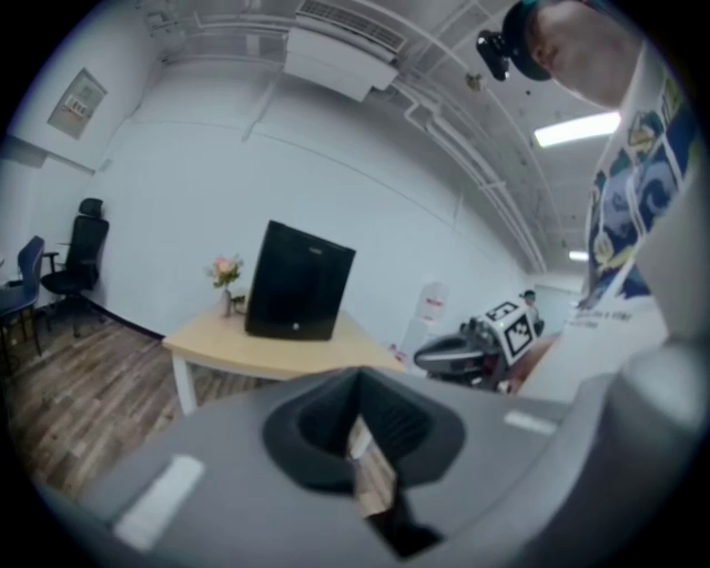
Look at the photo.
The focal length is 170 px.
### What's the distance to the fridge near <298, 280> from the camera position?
0.675 meters.

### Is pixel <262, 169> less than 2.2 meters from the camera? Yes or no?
Yes.

